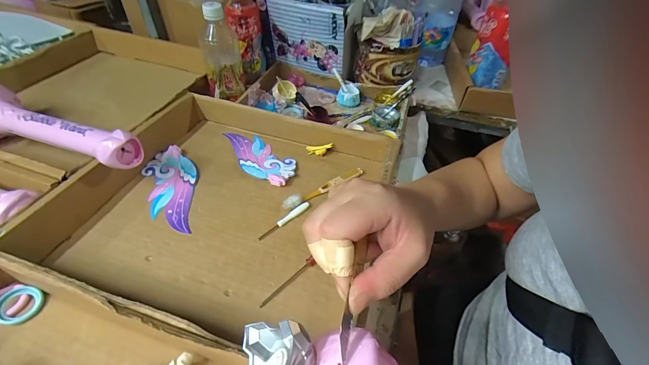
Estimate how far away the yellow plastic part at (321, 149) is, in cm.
50.2
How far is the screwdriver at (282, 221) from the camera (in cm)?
40.2
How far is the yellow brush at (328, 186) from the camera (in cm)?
44.7
